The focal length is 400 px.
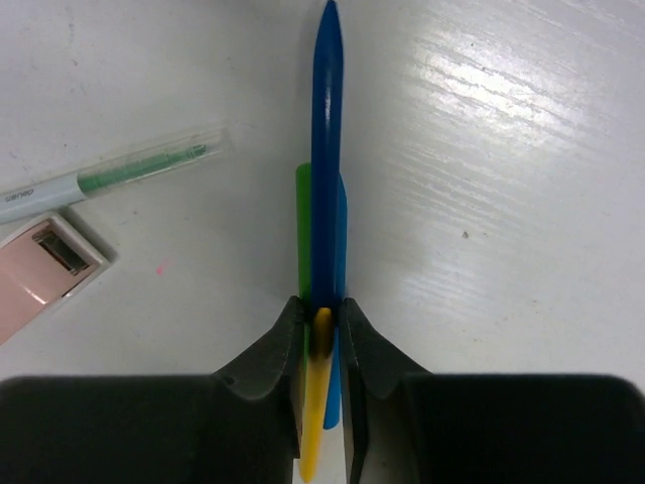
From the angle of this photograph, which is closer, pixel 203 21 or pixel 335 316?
pixel 203 21

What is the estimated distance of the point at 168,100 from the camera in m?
0.124

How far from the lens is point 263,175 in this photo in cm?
13.2

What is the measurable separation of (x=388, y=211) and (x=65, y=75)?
11.2cm

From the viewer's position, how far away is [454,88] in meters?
0.116

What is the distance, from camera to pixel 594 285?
14.0cm

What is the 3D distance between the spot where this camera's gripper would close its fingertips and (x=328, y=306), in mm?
9

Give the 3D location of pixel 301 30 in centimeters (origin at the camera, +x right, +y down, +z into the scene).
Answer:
(-0.7, -6.1, 11.2)

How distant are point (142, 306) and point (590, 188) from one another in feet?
0.552

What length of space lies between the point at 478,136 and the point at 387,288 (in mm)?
61

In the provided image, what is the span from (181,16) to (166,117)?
0.030 metres

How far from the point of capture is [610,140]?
4.66 inches

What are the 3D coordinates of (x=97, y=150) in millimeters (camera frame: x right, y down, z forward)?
(-78, -32, 133)

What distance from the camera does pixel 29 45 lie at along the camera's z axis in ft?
0.393

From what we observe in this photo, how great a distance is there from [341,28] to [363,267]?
0.253 feet

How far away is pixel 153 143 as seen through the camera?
0.130 meters

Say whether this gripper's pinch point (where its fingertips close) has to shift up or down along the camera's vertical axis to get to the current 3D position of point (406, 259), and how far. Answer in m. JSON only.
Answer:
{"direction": "up", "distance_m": 0.018}

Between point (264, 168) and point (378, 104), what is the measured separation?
42mm

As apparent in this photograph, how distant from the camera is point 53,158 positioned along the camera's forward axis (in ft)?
0.444

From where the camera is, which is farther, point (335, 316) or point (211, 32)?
point (335, 316)

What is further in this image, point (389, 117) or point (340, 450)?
point (340, 450)

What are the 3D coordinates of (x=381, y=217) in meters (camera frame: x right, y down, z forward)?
(0.018, -0.009, 0.135)

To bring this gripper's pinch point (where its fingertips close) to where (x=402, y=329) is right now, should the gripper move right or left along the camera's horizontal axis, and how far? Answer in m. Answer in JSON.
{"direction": "right", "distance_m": 0.031}

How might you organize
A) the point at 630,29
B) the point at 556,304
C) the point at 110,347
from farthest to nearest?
1. the point at 110,347
2. the point at 556,304
3. the point at 630,29

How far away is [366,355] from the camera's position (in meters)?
0.089

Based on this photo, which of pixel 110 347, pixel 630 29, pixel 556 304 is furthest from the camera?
pixel 110 347

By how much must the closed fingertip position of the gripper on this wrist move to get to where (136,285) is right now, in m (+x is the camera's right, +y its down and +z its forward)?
(-0.074, -0.007, 0.007)
